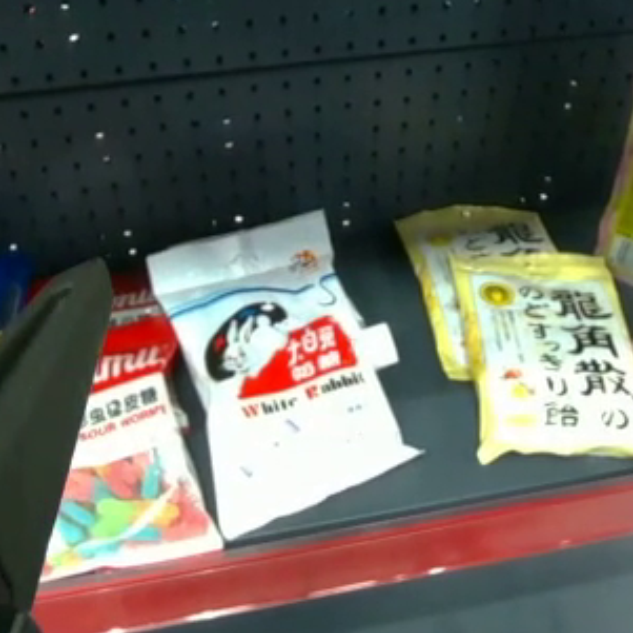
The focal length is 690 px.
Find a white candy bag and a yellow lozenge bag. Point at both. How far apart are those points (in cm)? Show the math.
White candy bag: pixel (303, 432), depth ≈ 46.2 cm
Yellow lozenge bag: pixel (566, 400), depth ≈ 48.6 cm
Gap in the image plane ≈ 18.5 cm
Depth gap = 48.6 - 46.2 = 2.4 cm
Distance = √(gap in the image plane² + depth gap²) = √(18.5² + 2.4²) = 18.7 cm
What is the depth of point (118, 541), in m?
0.429
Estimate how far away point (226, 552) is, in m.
0.436
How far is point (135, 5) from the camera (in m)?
0.483
